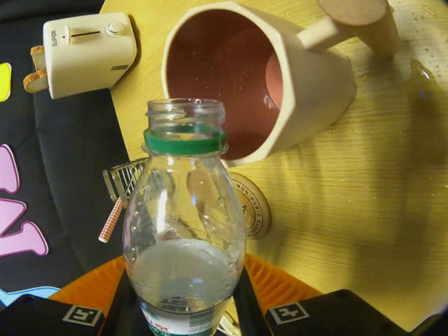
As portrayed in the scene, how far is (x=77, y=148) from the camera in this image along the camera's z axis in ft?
1.715

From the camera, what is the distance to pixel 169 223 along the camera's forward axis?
8.5 centimetres

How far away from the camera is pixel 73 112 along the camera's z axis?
0.524 metres

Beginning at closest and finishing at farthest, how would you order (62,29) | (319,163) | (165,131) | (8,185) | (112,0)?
1. (165,131)
2. (319,163)
3. (62,29)
4. (112,0)
5. (8,185)

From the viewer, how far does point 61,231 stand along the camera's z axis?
468 millimetres

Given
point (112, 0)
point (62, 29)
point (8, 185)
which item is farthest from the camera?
point (8, 185)

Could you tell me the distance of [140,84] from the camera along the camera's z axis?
36.6cm

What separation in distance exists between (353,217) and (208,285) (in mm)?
142

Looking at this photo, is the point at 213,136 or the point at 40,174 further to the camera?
the point at 40,174

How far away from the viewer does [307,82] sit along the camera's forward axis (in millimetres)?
82

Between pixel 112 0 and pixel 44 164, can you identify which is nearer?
pixel 112 0

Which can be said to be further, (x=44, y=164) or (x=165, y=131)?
(x=44, y=164)

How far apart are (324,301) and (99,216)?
1.995ft

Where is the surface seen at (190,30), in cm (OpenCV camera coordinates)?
(-1.5, -8.4, 9.9)

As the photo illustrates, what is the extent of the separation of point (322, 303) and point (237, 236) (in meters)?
0.056

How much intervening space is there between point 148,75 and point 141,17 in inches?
4.92

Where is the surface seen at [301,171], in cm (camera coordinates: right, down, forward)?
(7.1, 0.4, 19.8)

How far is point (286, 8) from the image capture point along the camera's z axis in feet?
0.435

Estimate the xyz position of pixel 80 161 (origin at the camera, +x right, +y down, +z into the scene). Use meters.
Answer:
(-0.388, -0.019, 0.525)

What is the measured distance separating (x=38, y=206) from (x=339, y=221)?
64.8cm

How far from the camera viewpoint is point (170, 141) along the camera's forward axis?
81mm

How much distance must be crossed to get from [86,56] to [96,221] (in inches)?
18.99

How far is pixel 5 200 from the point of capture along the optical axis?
15.04 inches
